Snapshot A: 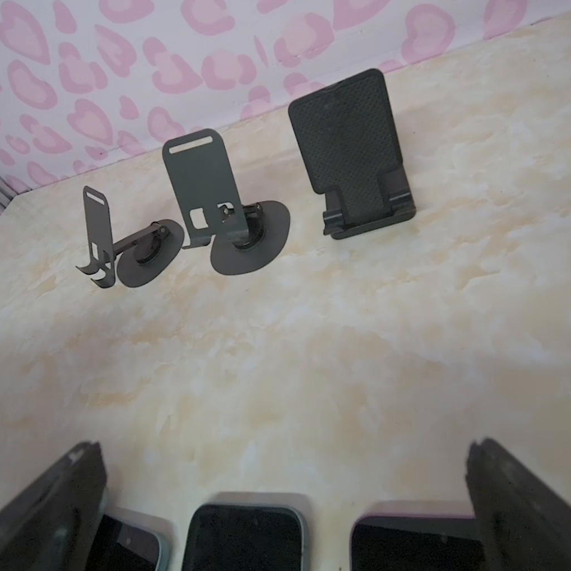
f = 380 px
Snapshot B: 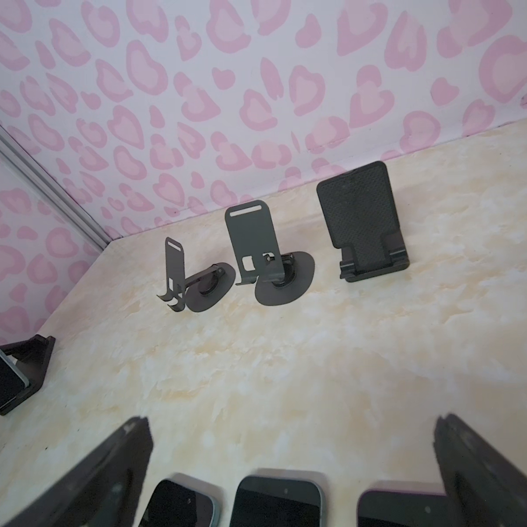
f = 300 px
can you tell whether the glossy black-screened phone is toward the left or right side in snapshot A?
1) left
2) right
2
